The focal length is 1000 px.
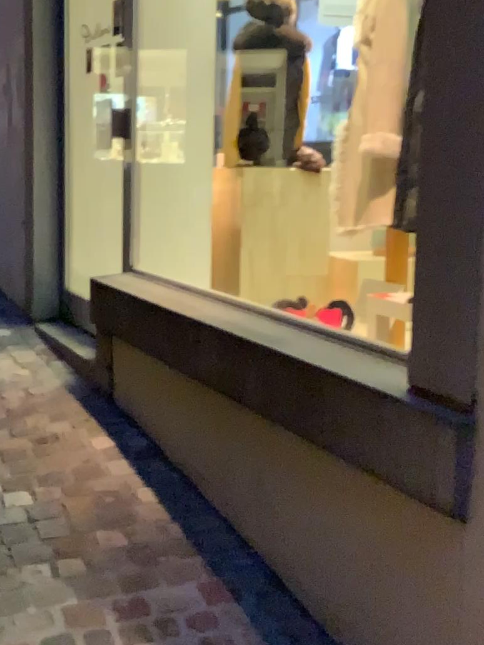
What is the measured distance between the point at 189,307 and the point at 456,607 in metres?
1.37

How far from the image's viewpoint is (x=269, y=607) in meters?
2.35

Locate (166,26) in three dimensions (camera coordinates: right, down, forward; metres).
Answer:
(-0.29, -1.12, 3.76)

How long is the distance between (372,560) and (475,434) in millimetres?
459

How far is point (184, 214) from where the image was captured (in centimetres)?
359

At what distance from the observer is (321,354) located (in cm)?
224

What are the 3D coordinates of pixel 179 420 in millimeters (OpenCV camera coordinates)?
(-190, 300, 3078)

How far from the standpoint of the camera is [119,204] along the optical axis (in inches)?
156

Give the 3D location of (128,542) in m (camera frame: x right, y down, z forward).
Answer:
(-0.30, 0.58, 2.64)

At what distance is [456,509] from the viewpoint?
5.88ft

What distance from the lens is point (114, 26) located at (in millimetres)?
3887

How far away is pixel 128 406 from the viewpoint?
3.52m

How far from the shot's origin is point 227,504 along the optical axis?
108 inches

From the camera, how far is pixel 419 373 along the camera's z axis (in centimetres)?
189

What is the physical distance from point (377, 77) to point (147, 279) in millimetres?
1109
